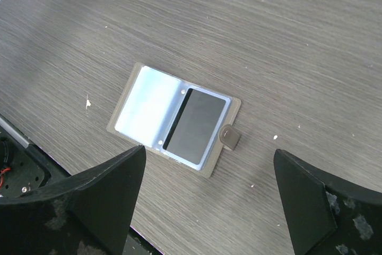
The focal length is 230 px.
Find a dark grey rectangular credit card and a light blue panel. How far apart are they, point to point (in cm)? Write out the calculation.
Dark grey rectangular credit card: at (194, 124), depth ≈ 28.7 cm
Light blue panel: at (144, 106), depth ≈ 29.8 cm
Difference in the image plane ≈ 6.9 cm
Depth difference = 29.8 − 28.7 = 1.1 cm
Total distance = √(difference in the image plane² + depth difference²) = √(6.9² + 1.1²) = 7.0 cm
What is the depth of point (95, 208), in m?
0.089
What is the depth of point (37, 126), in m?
0.364
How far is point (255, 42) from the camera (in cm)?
29.6
